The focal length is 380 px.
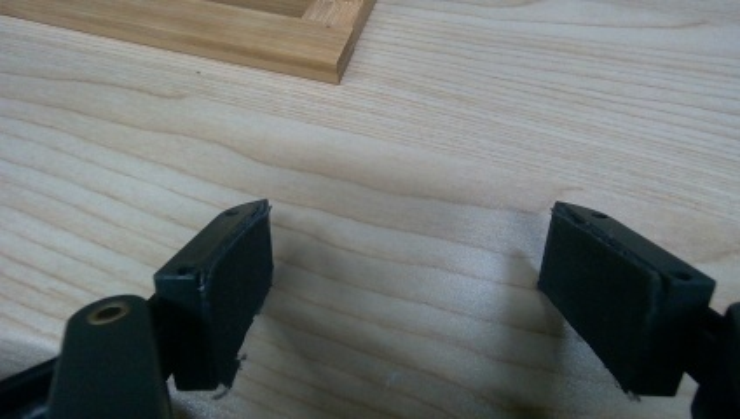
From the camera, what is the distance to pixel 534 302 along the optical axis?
3.96 inches

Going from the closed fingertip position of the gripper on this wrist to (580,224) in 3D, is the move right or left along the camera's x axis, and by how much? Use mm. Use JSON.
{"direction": "right", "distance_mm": 35}

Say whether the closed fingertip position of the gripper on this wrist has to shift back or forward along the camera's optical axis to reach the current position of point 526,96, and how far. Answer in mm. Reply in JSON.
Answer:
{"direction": "forward", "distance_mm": 23}

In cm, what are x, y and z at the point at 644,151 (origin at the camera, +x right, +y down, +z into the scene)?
(9.1, -2.0, 12.4)

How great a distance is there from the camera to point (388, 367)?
0.305 feet

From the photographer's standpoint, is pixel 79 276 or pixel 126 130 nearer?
pixel 79 276

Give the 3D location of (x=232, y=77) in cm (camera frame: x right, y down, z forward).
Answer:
(-5.0, -4.9, 14.0)

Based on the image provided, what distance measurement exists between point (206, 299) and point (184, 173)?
0.073 m

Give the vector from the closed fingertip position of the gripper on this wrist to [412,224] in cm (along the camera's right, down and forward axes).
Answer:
(0.4, -0.4, -0.1)

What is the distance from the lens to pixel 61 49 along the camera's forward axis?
0.482 ft

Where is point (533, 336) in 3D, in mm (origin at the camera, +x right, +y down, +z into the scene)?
(42, 32, 97)

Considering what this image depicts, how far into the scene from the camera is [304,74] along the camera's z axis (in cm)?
13.7

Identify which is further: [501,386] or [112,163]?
[112,163]

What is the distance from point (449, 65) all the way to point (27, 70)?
159mm

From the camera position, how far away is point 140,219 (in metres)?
0.112

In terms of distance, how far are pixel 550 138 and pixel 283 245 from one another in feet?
0.307

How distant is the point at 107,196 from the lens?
4.56 inches

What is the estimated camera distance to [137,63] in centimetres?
14.3

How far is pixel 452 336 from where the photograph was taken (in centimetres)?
9.7

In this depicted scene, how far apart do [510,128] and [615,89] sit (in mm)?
45

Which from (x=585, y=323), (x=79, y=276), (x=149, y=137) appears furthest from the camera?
(x=149, y=137)

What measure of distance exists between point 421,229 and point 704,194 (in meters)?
0.089

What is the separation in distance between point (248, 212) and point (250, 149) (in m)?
0.051

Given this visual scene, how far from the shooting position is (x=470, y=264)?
0.347 feet

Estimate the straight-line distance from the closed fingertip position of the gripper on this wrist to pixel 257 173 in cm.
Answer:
4.9

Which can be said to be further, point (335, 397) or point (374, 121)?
point (374, 121)

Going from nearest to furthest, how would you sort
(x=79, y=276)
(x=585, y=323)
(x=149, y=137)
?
(x=585, y=323), (x=79, y=276), (x=149, y=137)
